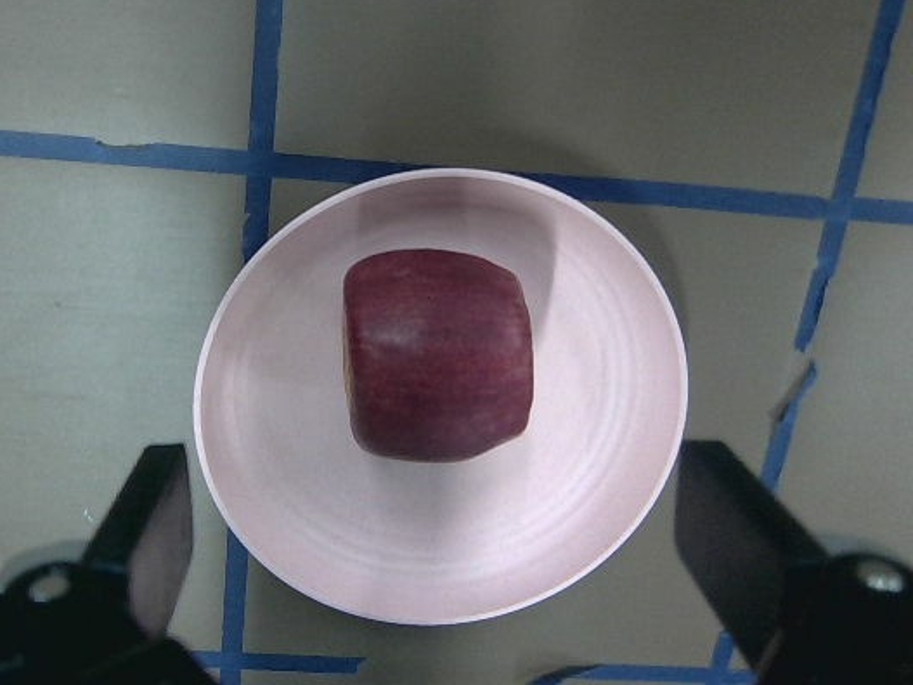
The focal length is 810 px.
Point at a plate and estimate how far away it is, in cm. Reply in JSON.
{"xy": [395, 541], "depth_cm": 36.3}
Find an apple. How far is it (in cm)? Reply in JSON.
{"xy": [437, 325], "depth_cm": 26.2}
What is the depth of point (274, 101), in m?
0.313
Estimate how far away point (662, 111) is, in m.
0.321
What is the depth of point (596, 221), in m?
0.301
